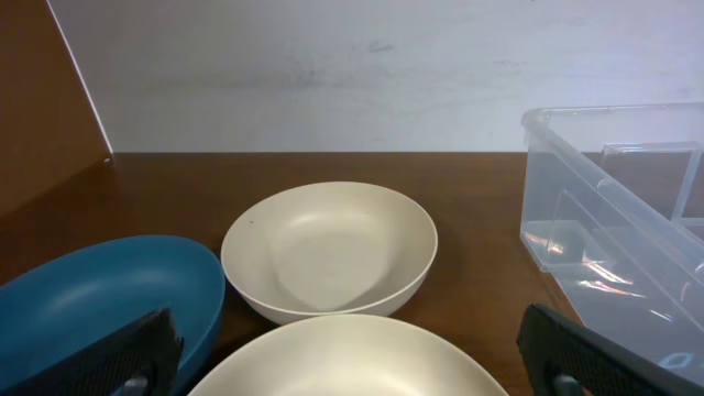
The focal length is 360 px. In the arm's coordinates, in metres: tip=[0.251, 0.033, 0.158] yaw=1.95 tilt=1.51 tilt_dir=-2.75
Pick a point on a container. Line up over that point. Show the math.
Container: pixel (612, 220)
Where the gripper would land: below the picture
Error right in the picture: about 0.170 m
Error up in the picture: about 0.134 m
Picture right, in the arm's axes = (cos(yaw), sin(yaw)) = (cos(1.95), sin(1.95)) = (-0.370, 0.929)
Picture up, in the arm's axes = (-sin(yaw), cos(yaw)) = (-0.929, -0.370)
Move = error right * picture right + error up * picture up = 0.170 * (-0.370, 0.929) + 0.134 * (-0.929, -0.370) = (-0.187, 0.108) m
New position = tip + move = (0.251, 0.033) + (-0.187, 0.108) = (0.064, 0.141) m
Distance to move = sqrt((-0.187)^2 + 0.108^2) = 0.216 m
Lined up before the move (within 0.02 m)? 0.216 >= 0.02, so no
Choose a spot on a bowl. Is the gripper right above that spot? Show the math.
Bowl: pixel (331, 245)
Where the gripper would land: below the picture
Error right in the picture: about -0.033 m
Error up in the picture: about 0.253 m
Picture right, in the arm's axes = (cos(yaw), sin(yaw)) = (cos(1.95), sin(1.95)) = (-0.370, 0.929)
Picture up, in the arm's axes = (-sin(yaw), cos(yaw)) = (-0.929, -0.370)
Move = error right * picture right + error up * picture up = -0.033 * (-0.370, 0.929) + 0.253 * (-0.929, -0.370) = (-0.223, -0.124) m
New position = tip + move = (0.251, 0.033) + (-0.223, -0.124) = (0.028, -0.091) m
Distance to move = sqrt((-0.223)^2 + (-0.124)^2) = 0.255 m
Lined up (within 0.02 m)? 0.255 >= 0.02, so no
